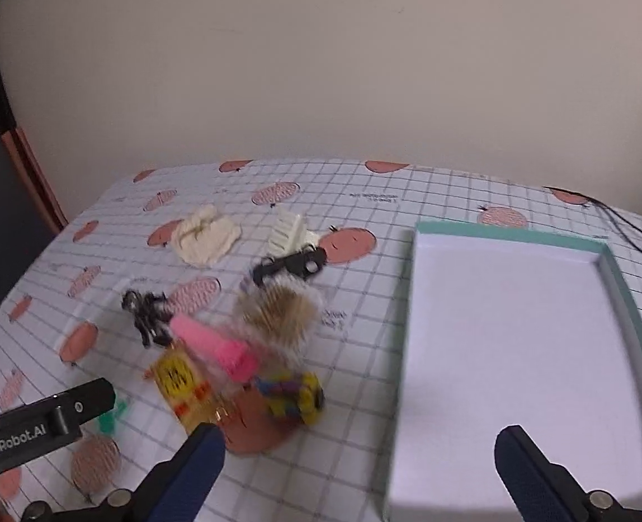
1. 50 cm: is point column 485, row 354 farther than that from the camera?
No
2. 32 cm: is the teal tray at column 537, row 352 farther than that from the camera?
No
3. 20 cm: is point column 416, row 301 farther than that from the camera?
Yes
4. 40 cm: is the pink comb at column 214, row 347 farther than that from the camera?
No
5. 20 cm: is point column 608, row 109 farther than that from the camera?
Yes
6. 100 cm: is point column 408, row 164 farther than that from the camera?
No
